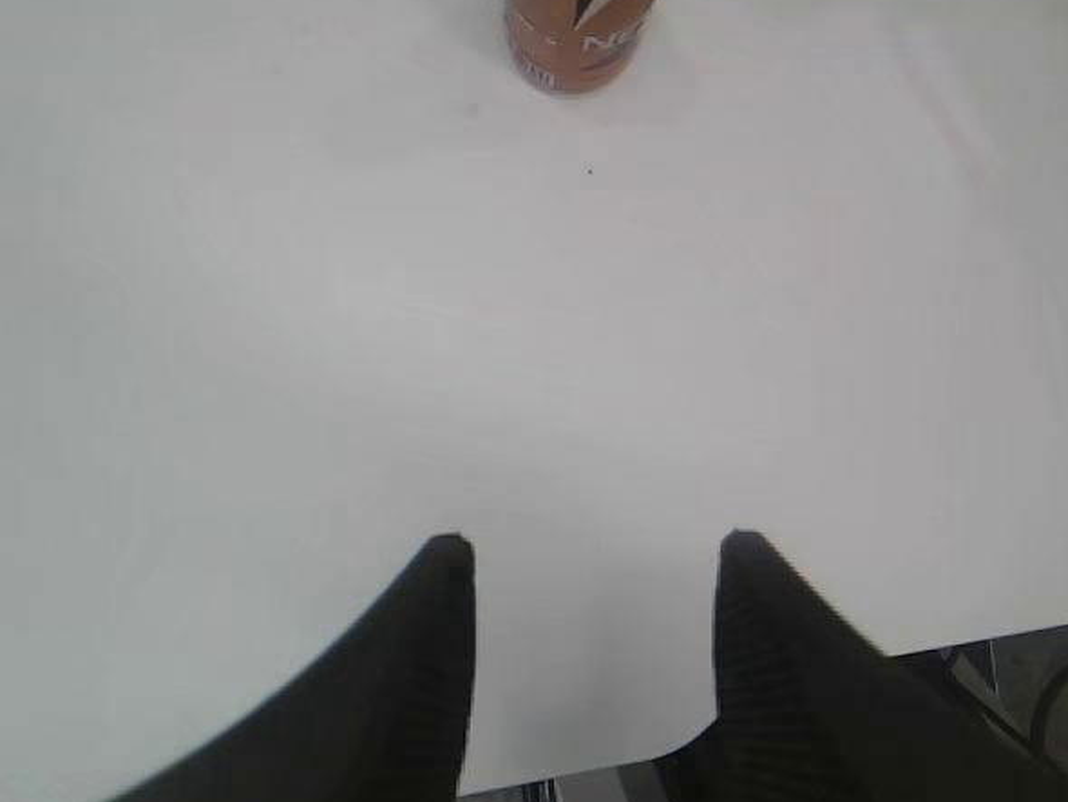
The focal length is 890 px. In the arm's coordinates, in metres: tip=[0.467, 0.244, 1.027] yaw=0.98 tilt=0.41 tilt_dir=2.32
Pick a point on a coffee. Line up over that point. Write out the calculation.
Coffee: pixel (583, 20)
Spot straight below the gripper: (526, 454)
Error right in the picture: about 0.015 m
Error up in the picture: about 0.155 m
Picture right, in the arm's axes = (cos(yaw), sin(yaw)) = (cos(0.98), sin(0.98)) = (0.557, 0.830)
Picture up, in the arm's axes = (-sin(yaw), cos(yaw)) = (-0.830, 0.557)
Move = error right * picture right + error up * picture up = 0.015 * (0.557, 0.830) + 0.155 * (-0.830, 0.557) = (-0.120, 0.099) m
New position = tip + move = (0.467, 0.244) + (-0.120, 0.099) = (0.347, 0.343) m
Distance to move = sqrt((-0.120)^2 + 0.099^2) = 0.156 m
Lined up already (within 0.02 m)? 0.156 >= 0.02, so no
